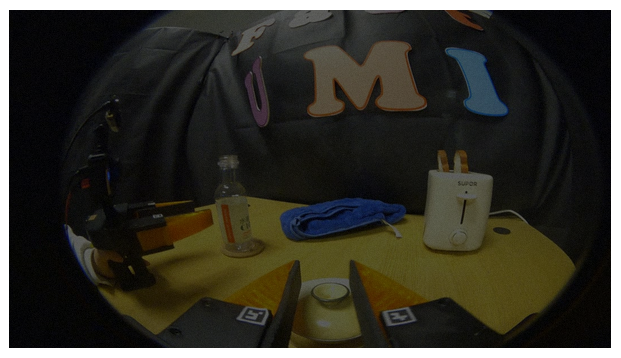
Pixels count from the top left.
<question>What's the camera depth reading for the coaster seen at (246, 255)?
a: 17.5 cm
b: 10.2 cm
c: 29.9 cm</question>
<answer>c</answer>
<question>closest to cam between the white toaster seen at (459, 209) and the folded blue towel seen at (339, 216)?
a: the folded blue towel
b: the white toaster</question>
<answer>b</answer>
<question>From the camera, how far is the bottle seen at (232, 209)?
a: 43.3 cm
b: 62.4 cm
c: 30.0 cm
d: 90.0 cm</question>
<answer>c</answer>
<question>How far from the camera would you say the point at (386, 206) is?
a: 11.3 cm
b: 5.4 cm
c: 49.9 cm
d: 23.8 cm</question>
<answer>c</answer>
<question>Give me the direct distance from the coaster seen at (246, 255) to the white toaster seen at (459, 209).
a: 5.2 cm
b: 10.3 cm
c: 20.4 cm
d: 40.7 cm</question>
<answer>d</answer>
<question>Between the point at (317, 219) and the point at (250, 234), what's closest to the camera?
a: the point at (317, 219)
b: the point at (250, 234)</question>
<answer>b</answer>
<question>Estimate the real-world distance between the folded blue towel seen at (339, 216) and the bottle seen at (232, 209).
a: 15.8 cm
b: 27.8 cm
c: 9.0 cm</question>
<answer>b</answer>
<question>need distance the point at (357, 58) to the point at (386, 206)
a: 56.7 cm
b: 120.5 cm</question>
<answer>a</answer>
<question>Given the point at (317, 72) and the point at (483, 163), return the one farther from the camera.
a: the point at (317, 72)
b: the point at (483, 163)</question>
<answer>a</answer>
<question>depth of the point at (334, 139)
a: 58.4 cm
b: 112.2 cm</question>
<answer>a</answer>
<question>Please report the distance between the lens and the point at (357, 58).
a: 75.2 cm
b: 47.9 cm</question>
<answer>b</answer>
